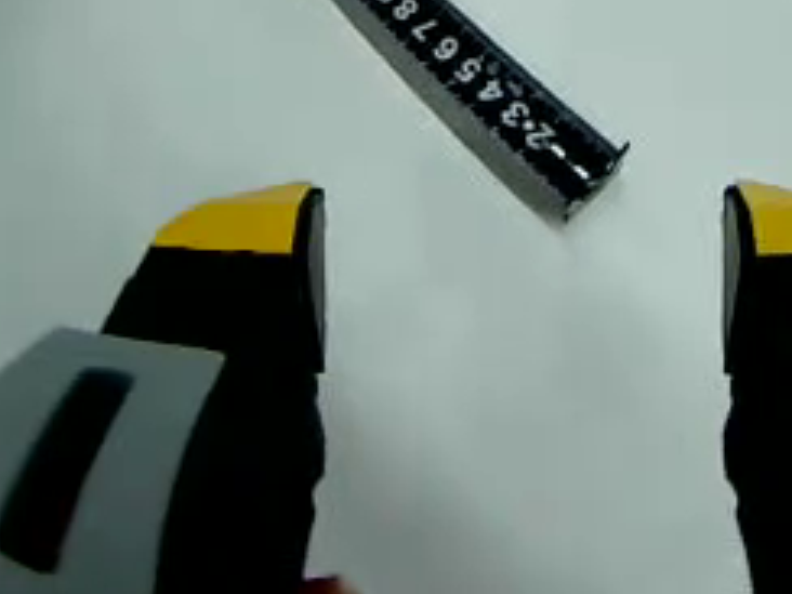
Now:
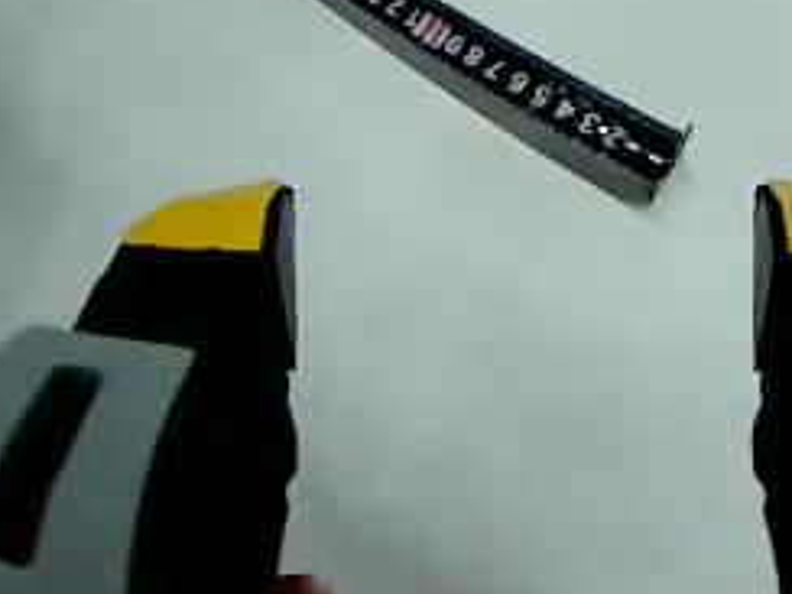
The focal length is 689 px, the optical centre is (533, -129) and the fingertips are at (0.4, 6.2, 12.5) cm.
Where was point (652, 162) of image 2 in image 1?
[576, 175]
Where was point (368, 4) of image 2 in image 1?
out of view
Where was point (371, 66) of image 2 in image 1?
out of view
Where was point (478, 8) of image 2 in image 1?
out of view
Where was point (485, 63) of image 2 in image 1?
[415, 18]
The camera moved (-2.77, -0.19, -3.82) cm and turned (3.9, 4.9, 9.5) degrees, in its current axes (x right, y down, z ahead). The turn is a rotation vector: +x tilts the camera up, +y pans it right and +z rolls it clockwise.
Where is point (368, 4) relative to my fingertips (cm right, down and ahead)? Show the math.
Same point in image 1: out of view, so can't triangulate
Depth by eye ≈ 26.6 cm
Right of the camera ≈ -6.6 cm
Down from the camera ≈ 5.4 cm
From the fingertips = (right, down, depth) - fingertips = (-6.6, 5.4, 26.6) - (0.4, 6.2, 12.5) = (-7.0, -0.8, 14.1) cm
Would closing now pinch that exact spot? no
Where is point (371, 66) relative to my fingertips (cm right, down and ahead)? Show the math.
Same point in image 1: out of view, so can't triangulate
Depth by eye ≈ 25.7 cm
Right of the camera ≈ -6.3 cm
Down from the camera ≈ 7.7 cm
From the fingertips = (right, down, depth) - fingertips = (-6.3, 7.7, 25.7) - (0.4, 6.2, 12.5) = (-6.7, 1.5, 13.2) cm
Would closing now pinch that exact spot? no
